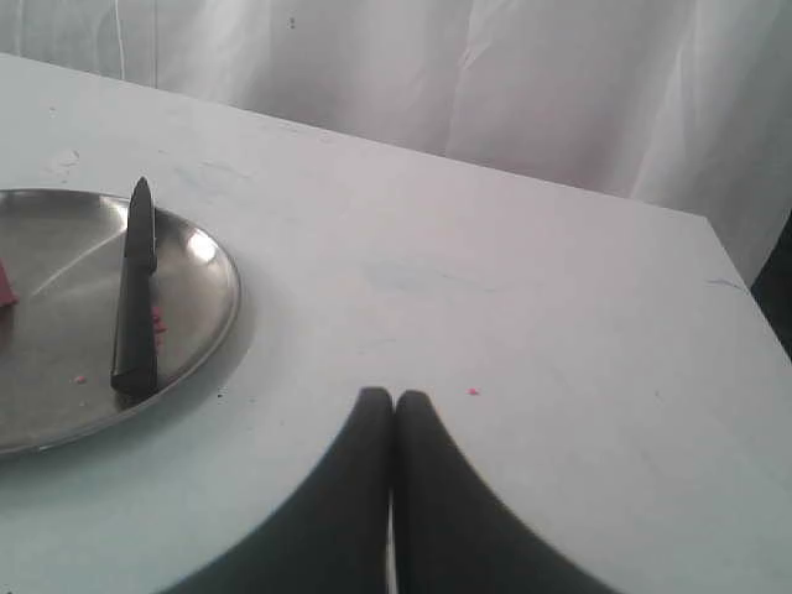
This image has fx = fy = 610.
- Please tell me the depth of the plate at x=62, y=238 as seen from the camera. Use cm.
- I'd say 44.5 cm.
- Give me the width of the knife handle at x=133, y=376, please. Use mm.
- Just about 20 mm.
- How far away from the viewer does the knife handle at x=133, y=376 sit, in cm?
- 33.4 cm or so.
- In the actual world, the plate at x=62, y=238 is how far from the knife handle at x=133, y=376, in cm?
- It comes to 17.0 cm.
